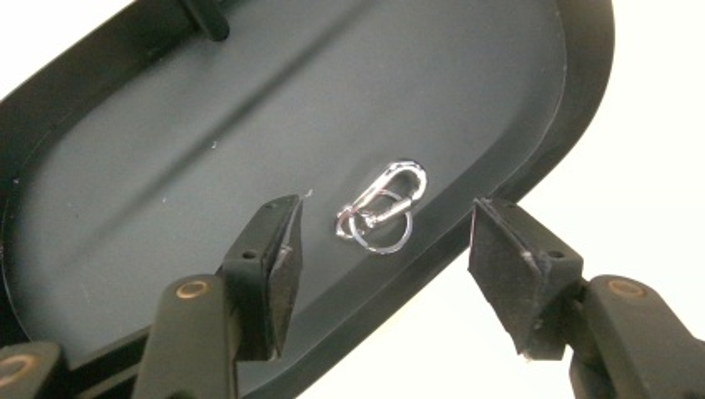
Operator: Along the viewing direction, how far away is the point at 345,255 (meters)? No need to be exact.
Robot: About 0.17 m.
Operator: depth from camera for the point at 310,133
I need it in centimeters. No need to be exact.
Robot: About 17 cm.
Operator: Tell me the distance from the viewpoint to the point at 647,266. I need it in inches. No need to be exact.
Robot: About 7 in.
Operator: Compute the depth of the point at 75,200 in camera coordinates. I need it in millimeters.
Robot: About 157 mm.
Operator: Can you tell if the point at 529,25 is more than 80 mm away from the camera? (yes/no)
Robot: Yes.
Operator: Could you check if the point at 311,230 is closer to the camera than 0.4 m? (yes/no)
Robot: Yes.
